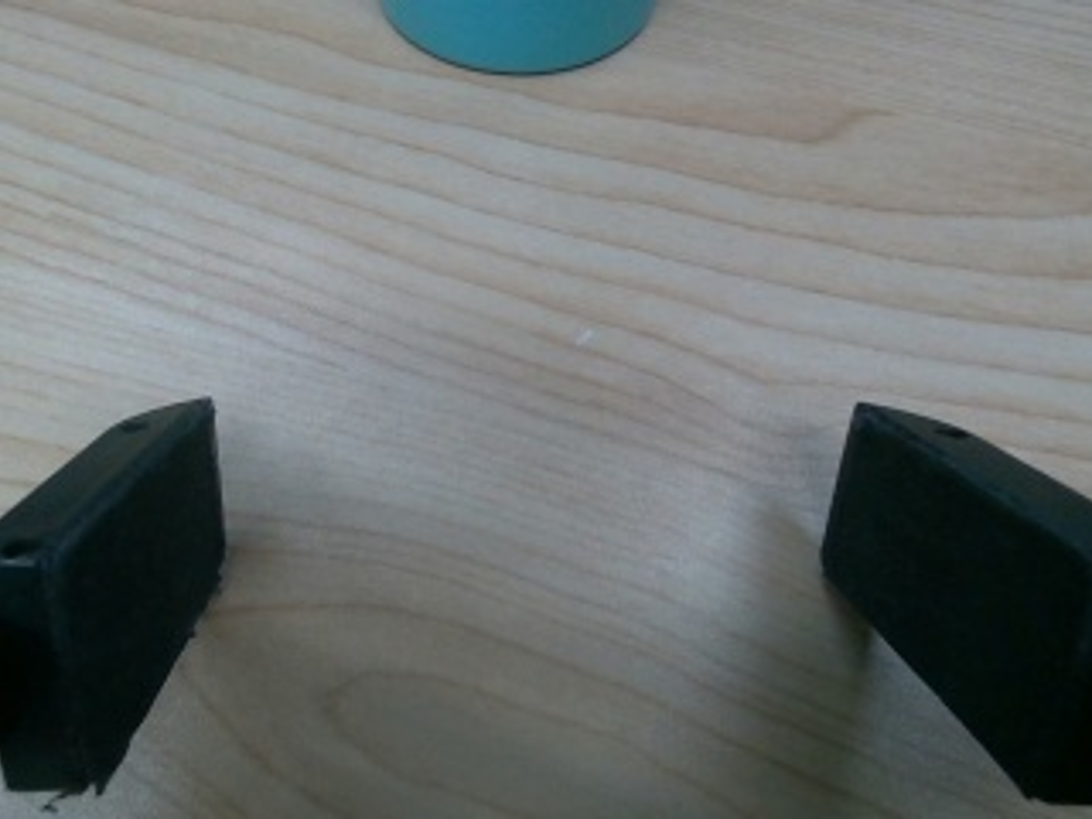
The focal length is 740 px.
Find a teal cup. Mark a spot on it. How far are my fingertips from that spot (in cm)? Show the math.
Where the fingertips would meet: at (508, 452), depth ~ 11.2 cm
Teal cup: at (493, 35), depth ~ 13.6 cm
Ahead = object depth - fingertip depth = 13.6 - 11.2 = 2.4 cm
Right of the fingertips ~ -0.1 cm
Down from the fingertips ~ -7.5 cm
Distance = sqrt(ahead**2 + right**2 + down**2) = sqrt(2.4**2 + (-0.1)**2 + (-7.5)**2) = 7.9 cm
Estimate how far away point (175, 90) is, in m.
0.143
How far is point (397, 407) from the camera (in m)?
0.109
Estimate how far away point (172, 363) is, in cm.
11.4
